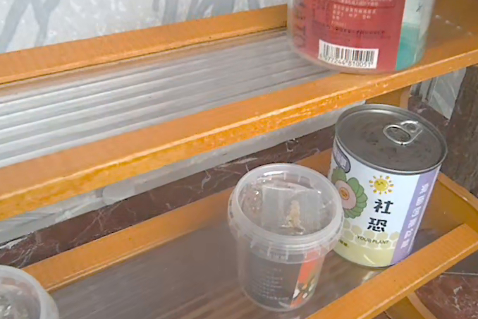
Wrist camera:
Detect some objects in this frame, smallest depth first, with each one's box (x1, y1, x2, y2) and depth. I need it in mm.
- clear plastic container: [228, 164, 343, 311], 282 mm
- silver tin can: [330, 104, 447, 267], 301 mm

